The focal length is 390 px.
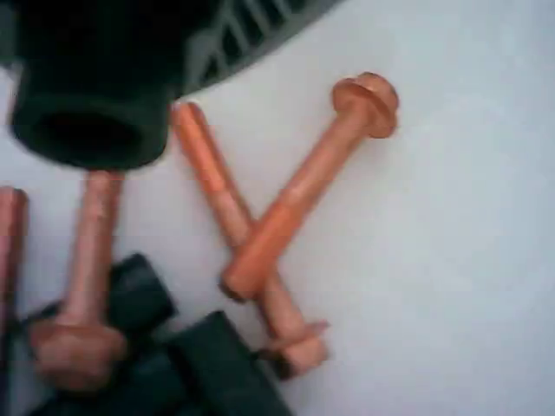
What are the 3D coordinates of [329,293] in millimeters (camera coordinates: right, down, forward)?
(37, 60, 259)

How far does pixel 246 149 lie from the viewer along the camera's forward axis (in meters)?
0.244

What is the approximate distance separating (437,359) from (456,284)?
2.11 inches

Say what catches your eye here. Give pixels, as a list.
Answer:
- black sleeve [86,94]

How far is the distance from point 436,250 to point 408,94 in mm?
100

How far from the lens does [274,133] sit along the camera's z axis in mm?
242

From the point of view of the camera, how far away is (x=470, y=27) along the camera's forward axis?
229 millimetres

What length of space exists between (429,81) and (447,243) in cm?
10.2

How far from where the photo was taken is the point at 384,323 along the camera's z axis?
0.263 m

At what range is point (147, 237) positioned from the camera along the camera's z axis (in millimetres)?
252

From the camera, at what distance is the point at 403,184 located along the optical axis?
0.246 meters

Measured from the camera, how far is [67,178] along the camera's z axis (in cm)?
24.7

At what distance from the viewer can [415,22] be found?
22.9 centimetres

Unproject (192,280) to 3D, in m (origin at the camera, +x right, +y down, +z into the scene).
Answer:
(-0.051, 0.051, 0.255)

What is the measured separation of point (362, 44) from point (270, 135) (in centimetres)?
7.5
